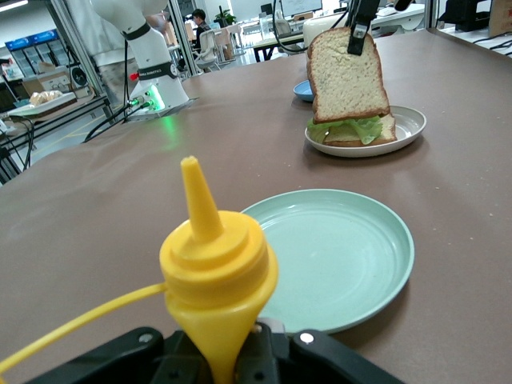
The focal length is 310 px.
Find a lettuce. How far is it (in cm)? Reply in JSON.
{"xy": [369, 128], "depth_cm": 50.0}
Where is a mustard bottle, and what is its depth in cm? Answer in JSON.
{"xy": [218, 259], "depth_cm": 9.2}
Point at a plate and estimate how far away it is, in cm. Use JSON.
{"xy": [344, 248], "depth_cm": 31.5}
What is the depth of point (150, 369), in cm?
10.5
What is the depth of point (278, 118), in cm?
74.3
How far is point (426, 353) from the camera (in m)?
0.217
